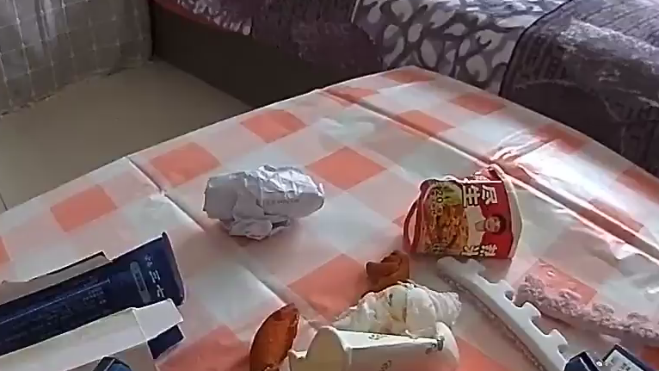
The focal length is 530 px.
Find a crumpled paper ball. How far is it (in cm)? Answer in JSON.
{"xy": [261, 202], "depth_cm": 39.7}
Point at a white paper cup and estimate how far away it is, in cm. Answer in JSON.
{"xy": [373, 366], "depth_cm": 25.0}
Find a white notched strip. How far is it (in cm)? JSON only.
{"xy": [503, 311], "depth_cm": 34.8}
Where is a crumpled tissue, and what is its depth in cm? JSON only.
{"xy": [412, 310], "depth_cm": 33.2}
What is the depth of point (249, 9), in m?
1.005
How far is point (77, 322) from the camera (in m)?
0.314
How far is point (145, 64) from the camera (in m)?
1.424
